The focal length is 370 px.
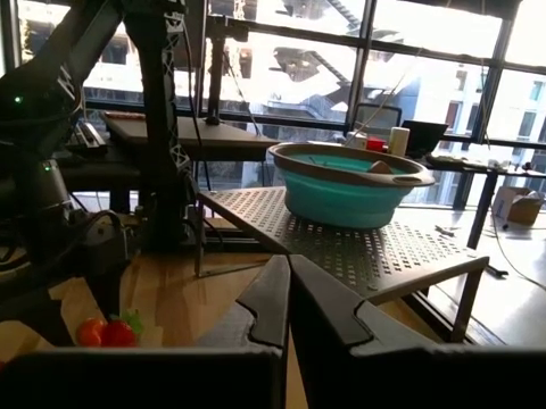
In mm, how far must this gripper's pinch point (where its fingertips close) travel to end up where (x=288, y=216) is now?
364

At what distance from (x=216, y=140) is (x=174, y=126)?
1.456 feet

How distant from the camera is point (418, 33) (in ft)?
11.332

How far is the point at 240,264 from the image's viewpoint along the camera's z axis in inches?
25.19

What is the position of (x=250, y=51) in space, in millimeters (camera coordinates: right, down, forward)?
(-199, -1349, 3228)

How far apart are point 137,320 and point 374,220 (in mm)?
308

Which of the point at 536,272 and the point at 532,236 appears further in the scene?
the point at 532,236

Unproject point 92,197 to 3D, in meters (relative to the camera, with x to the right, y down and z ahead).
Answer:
(-0.451, -0.019, 0.897)

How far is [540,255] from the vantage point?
132.82 inches

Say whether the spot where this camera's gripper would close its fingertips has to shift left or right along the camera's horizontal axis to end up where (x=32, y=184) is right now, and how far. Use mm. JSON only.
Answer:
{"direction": "left", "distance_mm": 235}

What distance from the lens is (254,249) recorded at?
697mm

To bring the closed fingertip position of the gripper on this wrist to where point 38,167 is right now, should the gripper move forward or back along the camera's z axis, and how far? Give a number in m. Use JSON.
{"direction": "forward", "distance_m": 0.231}

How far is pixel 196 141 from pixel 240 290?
55.7cm

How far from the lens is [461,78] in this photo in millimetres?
3621

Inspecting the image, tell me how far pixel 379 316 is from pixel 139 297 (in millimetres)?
492

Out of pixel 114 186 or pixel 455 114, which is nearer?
pixel 114 186

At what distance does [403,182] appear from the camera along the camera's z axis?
0.403 meters

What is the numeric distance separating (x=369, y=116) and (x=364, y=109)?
0.078 m

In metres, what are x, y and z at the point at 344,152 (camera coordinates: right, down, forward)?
(0.109, -0.080, 0.572)

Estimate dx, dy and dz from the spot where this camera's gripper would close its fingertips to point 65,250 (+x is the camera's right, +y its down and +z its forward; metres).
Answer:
(-0.212, 0.027, 0.244)

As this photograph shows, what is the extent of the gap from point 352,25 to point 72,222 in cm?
350.8

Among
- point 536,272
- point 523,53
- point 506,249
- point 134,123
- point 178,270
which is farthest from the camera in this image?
point 523,53

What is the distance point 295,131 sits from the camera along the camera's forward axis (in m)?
3.472

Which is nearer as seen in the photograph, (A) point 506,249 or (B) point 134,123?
(B) point 134,123

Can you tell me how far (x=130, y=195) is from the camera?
3.112 ft

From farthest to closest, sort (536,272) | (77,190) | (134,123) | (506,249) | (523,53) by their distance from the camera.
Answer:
(523,53) → (506,249) → (536,272) → (134,123) → (77,190)

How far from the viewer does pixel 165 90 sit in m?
0.543
